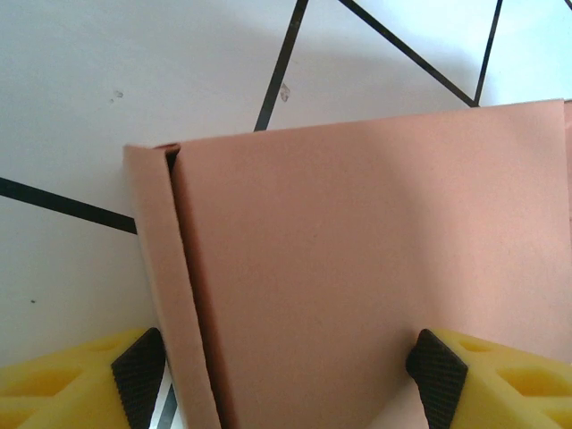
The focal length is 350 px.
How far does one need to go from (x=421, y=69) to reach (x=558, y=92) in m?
0.12

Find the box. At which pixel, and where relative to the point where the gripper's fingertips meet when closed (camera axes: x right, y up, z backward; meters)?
(357, 268), offset (0.017, 0.021, 0.005)

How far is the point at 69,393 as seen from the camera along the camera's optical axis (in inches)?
2.40

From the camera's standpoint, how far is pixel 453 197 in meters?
0.10

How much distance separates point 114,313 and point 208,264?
0.131 ft

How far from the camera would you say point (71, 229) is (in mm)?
89

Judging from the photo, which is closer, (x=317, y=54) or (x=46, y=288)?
(x=46, y=288)

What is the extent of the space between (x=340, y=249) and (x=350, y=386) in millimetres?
34

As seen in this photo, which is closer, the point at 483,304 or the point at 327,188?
the point at 327,188

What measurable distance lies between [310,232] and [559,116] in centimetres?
11.5

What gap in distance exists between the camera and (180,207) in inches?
2.79

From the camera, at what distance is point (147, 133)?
0.317 feet

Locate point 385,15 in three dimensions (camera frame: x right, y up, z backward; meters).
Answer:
(0.040, 0.079, -0.138)

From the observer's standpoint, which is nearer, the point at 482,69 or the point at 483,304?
the point at 483,304

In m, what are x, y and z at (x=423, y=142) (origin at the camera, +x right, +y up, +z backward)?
(0.039, 0.021, -0.098)

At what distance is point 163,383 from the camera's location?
3.99 inches

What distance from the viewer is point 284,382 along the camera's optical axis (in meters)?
0.08

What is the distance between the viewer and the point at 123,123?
0.308 ft
